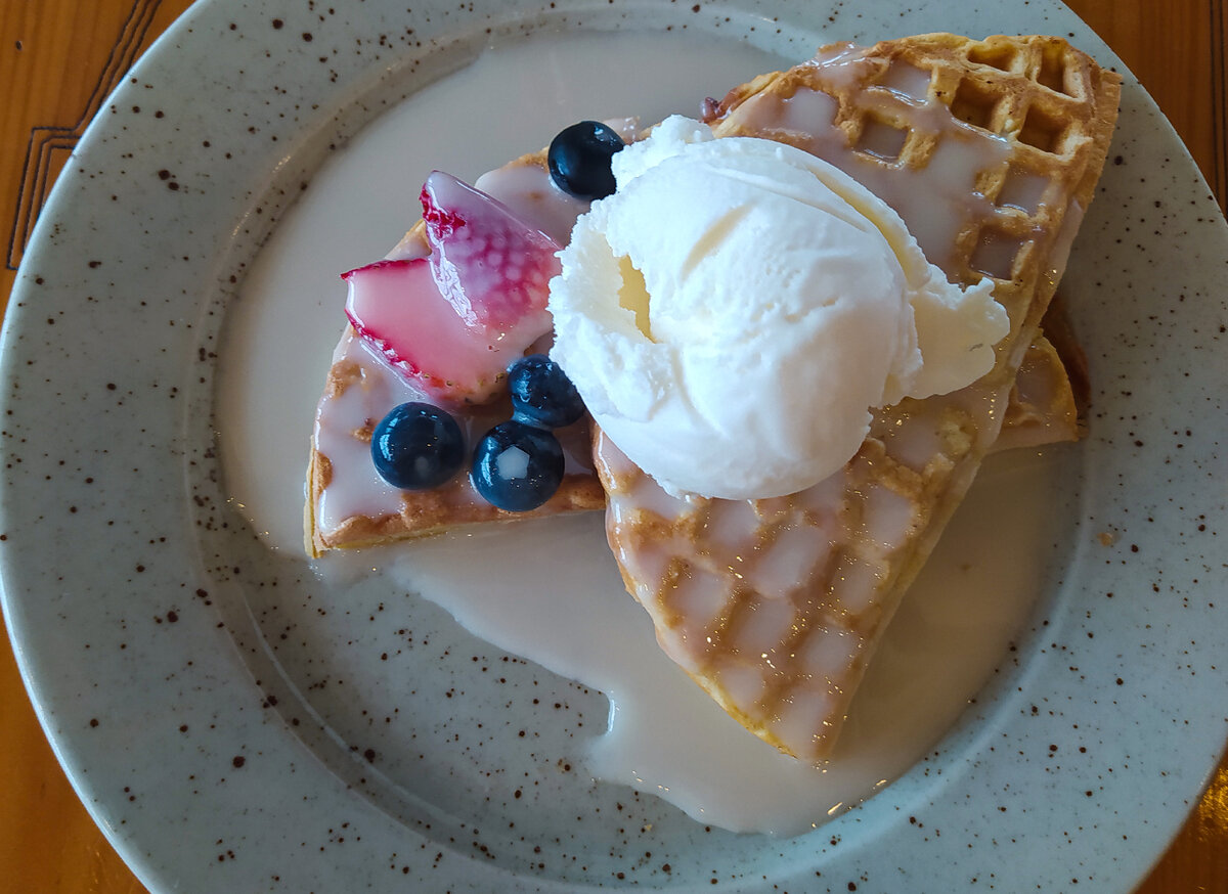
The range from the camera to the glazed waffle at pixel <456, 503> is 17.9 centimeters.
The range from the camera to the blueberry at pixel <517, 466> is 16.7 centimeters.
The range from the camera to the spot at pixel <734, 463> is 14.4 centimeters.
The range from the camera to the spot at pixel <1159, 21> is 21.5 centimeters.
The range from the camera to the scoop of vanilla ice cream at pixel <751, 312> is 13.7 centimeters.
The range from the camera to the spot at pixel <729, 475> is 14.6 centimeters.
